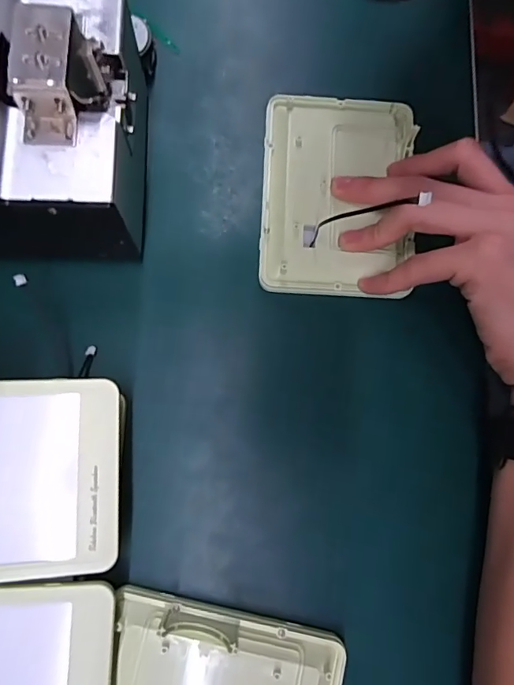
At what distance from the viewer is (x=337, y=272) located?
11.91 inches

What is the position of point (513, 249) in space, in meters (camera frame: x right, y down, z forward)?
(0.127, -0.046, 0.237)

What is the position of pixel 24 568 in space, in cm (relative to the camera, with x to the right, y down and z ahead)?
(-11.8, 11.5, 24.2)

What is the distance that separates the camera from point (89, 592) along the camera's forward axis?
0.797 feet

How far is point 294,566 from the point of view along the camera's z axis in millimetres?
281

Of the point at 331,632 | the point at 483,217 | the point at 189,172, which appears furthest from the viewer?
the point at 189,172

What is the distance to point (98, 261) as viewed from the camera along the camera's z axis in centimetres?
30.6

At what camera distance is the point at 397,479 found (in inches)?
11.23

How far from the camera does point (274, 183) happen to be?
310 mm

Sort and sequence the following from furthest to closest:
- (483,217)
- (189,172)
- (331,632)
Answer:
(189,172)
(331,632)
(483,217)

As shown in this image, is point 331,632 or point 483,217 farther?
point 331,632

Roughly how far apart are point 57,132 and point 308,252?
6.04 inches

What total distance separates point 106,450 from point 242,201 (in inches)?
7.12

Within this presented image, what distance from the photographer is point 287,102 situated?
0.32 meters

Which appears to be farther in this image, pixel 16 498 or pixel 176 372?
pixel 176 372

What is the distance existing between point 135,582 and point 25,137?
246mm

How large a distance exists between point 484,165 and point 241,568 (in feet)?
0.89

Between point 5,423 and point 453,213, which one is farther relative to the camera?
point 5,423

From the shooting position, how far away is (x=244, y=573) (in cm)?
28.0

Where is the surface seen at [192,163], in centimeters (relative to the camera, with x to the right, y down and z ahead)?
(-4.3, -12.1, 32.3)

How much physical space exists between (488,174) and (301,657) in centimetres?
28.8

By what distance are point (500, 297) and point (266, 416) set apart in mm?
149

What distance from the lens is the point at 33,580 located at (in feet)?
0.79
